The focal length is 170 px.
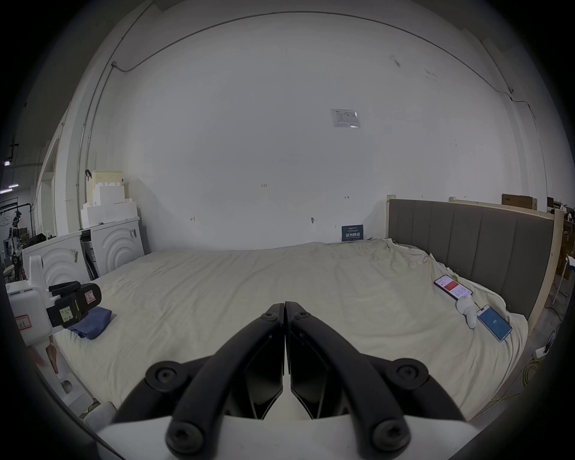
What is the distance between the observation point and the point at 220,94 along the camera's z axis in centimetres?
108.2

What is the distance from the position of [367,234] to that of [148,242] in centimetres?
205.8

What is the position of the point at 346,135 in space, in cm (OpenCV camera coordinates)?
(44.4, -72.2, 112.4)

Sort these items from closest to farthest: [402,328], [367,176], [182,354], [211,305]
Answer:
1. [182,354]
2. [402,328]
3. [211,305]
4. [367,176]

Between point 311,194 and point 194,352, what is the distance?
3.751ft

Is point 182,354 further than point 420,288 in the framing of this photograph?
No

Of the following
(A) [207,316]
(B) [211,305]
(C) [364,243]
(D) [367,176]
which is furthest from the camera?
(D) [367,176]

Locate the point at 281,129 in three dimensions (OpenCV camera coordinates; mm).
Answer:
(-50, -757, 1140)

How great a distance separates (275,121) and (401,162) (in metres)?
1.061

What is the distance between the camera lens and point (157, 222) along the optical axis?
1.317 metres

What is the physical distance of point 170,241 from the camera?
1.342m

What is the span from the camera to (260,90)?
107.3 centimetres

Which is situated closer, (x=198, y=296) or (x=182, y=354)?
(x=182, y=354)

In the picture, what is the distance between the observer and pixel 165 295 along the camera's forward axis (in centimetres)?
56.4

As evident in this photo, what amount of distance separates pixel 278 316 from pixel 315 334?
2.5 cm

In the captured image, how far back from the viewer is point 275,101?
42.95 inches

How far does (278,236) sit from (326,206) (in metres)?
0.423

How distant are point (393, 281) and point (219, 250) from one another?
124.0 cm

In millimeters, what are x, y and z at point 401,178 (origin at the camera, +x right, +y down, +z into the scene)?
(931, -429, 1155)

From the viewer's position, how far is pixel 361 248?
1.000 meters

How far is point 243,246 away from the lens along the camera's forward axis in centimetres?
131.0

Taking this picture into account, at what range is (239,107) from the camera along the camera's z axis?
1110mm

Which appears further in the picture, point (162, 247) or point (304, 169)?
point (162, 247)
